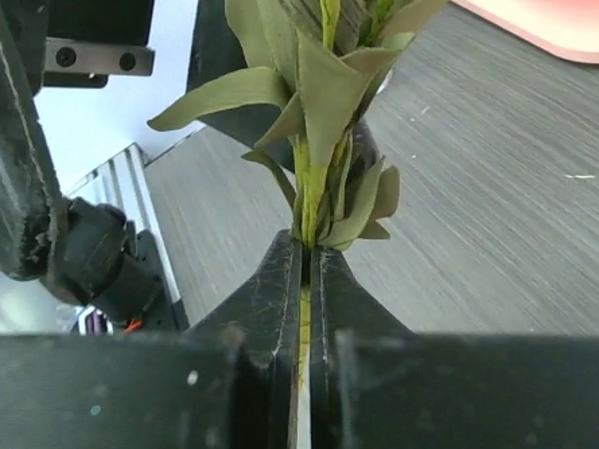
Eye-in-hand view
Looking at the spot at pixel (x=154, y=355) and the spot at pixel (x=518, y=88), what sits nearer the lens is the spot at pixel (x=154, y=355).
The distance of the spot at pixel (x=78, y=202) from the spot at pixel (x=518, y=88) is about 18 in.
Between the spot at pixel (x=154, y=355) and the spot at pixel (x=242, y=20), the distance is 5 in.
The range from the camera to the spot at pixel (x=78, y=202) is 19 in.
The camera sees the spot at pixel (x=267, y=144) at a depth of 6 in.
